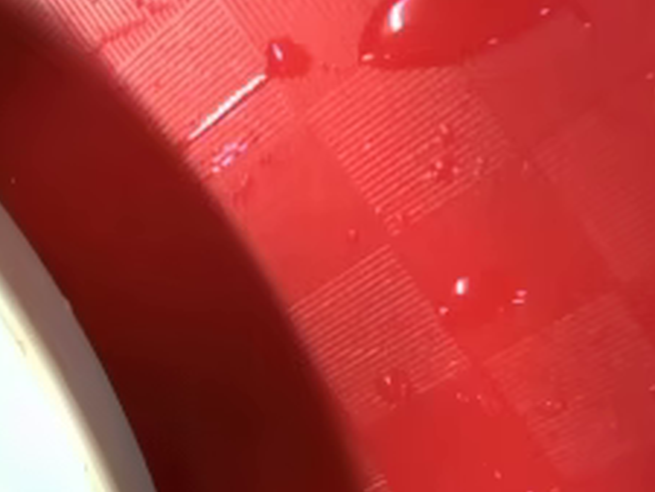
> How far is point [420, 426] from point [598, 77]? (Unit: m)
0.031
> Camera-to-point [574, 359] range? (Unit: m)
0.078
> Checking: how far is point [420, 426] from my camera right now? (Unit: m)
0.082
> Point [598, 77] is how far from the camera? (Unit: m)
0.073
